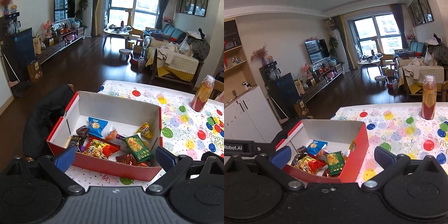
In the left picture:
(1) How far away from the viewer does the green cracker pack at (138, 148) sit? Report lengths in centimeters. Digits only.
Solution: 34.6
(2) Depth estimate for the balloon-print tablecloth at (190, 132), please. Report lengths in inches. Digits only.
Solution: 18.9
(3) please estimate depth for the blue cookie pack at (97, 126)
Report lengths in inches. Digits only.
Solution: 16.8
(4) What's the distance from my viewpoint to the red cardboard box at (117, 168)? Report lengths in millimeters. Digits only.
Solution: 302
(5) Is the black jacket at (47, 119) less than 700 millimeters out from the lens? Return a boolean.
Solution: True
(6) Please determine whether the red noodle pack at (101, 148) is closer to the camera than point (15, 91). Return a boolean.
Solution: True
